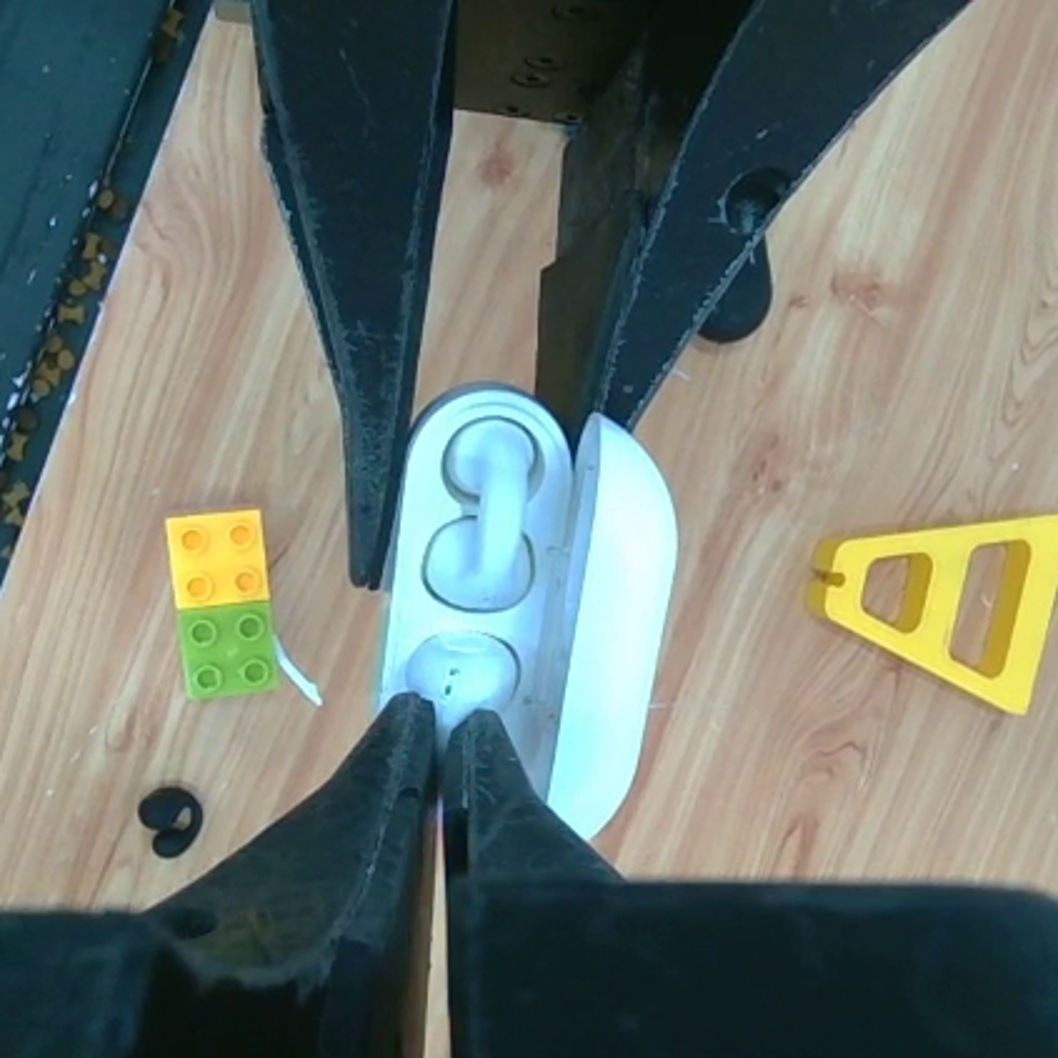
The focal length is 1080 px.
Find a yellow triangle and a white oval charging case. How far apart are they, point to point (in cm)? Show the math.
Yellow triangle: at (914, 636), depth ≈ 48.0 cm
White oval charging case: at (531, 561), depth ≈ 15.4 cm
Difference in the image plane ≈ 18.7 cm
Depth difference = 48.0 - 15.4 = 32.6 cm
Distance = √(difference in the image plane² + depth difference²) = √(18.7² + 32.6²) = 37.6 cm
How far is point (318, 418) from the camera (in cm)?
40.6
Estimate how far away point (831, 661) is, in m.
0.489
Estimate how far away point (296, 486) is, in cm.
40.7
